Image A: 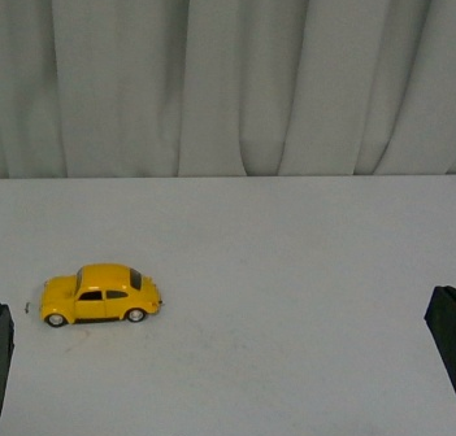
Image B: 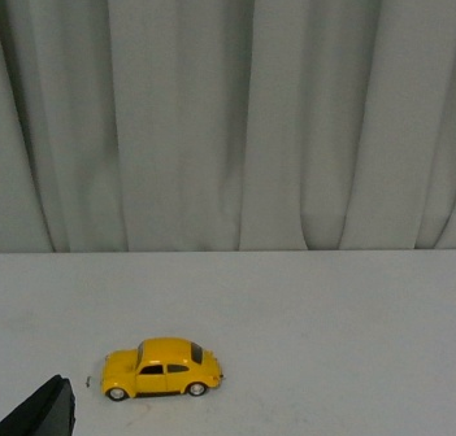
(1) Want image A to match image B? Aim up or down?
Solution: up
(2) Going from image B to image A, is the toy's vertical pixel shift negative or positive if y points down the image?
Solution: negative
